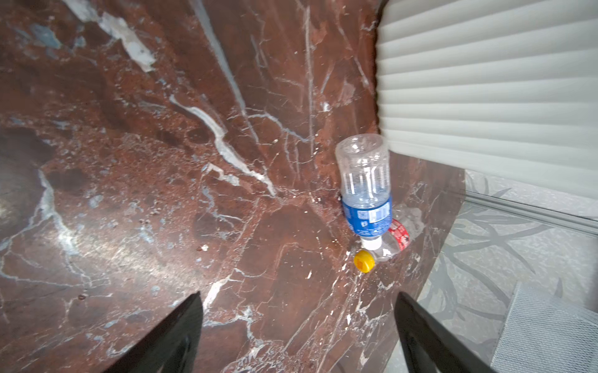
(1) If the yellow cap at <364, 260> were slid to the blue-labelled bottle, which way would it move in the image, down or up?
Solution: up
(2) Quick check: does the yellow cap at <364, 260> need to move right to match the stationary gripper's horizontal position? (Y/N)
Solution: N
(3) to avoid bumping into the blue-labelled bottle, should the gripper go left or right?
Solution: left
